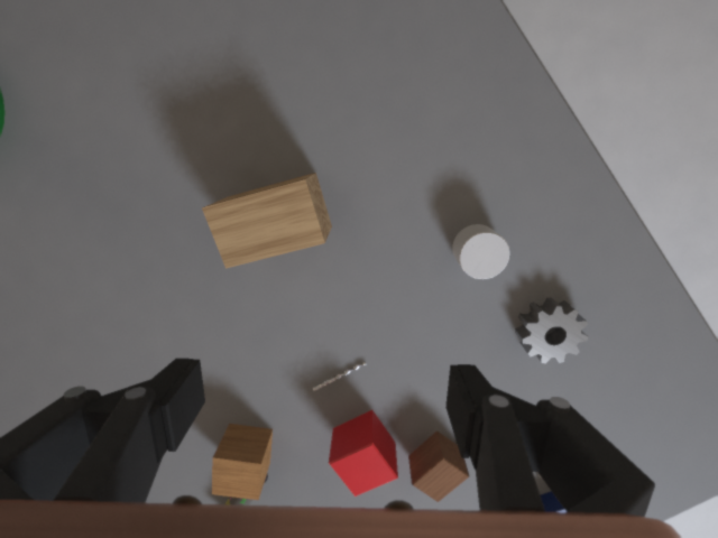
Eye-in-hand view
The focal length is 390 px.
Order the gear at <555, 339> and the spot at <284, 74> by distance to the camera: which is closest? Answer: spot at <284, 74>
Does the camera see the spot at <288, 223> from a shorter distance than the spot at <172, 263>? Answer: Yes.
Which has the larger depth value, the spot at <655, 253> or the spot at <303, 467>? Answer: spot at <303, 467>
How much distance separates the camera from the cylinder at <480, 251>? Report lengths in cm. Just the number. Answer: 25.1
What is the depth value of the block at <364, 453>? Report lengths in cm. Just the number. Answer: 28.8
